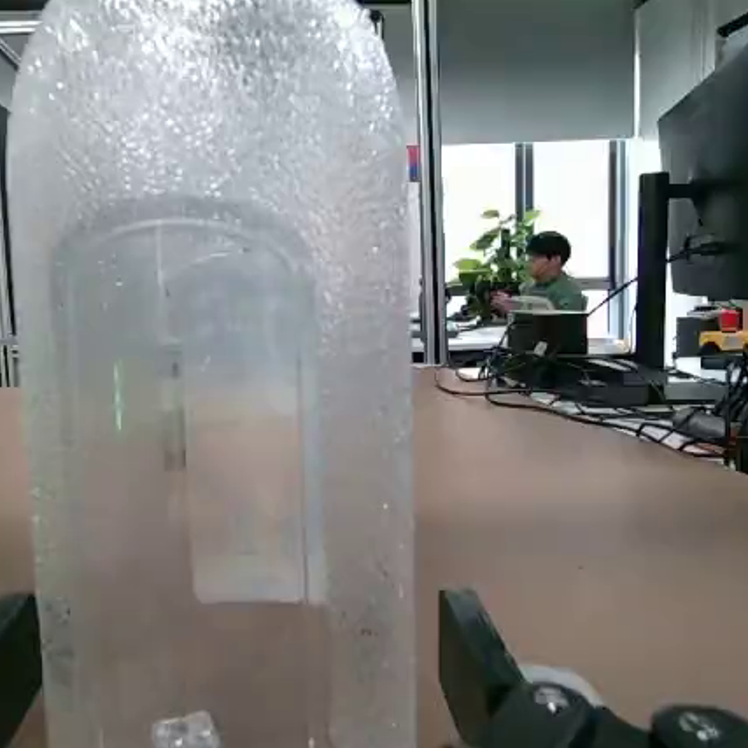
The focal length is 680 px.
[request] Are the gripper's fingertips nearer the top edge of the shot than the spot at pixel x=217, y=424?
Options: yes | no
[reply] no
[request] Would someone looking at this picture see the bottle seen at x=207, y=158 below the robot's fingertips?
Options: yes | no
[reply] no
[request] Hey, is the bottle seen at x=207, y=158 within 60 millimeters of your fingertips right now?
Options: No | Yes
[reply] No
